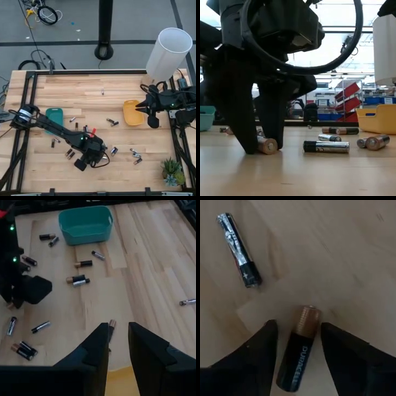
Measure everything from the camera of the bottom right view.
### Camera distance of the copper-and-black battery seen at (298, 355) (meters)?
0.095

